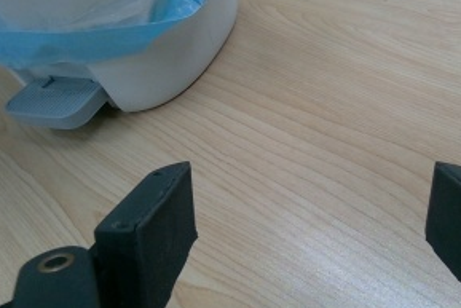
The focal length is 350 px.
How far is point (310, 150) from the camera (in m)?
0.210
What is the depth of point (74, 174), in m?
0.230
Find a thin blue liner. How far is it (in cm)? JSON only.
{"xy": [93, 34], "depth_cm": 19.8}
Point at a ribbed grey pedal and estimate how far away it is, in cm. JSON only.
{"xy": [55, 99], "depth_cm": 24.0}
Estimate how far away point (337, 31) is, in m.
0.286
